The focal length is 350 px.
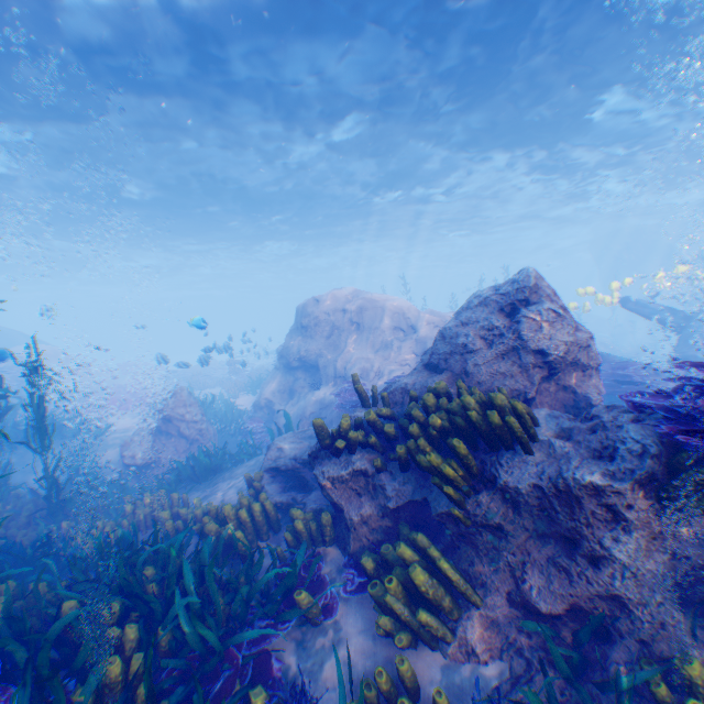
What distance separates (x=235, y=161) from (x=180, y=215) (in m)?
9.95

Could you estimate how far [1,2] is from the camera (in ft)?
29.3

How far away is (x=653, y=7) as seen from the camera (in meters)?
10.3

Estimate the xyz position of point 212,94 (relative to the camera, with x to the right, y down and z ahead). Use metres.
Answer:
(-5.08, -9.42, 12.86)

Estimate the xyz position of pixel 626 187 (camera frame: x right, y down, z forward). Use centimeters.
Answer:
(2006, -1202, 2573)

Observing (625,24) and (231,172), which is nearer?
(625,24)

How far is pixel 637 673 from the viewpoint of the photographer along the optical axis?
2748 mm

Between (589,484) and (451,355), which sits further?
(451,355)

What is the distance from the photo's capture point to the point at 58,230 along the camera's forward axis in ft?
89.6

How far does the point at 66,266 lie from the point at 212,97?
3900 cm

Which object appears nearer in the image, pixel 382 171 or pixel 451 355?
pixel 451 355

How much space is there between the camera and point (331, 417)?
443 inches

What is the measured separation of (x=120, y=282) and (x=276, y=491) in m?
59.8

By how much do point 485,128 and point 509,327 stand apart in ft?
50.5

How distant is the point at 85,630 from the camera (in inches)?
139

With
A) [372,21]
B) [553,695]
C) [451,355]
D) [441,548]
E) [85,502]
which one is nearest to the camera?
[553,695]

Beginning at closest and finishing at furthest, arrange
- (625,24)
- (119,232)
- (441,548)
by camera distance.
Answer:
(441,548)
(625,24)
(119,232)

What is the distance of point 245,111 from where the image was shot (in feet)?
46.0

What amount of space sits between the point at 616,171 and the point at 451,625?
1125 inches

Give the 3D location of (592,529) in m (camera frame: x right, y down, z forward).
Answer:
(2.17, 1.60, 3.18)

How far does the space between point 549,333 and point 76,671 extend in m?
6.68

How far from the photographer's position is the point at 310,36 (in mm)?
10602

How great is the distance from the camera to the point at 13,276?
145ft
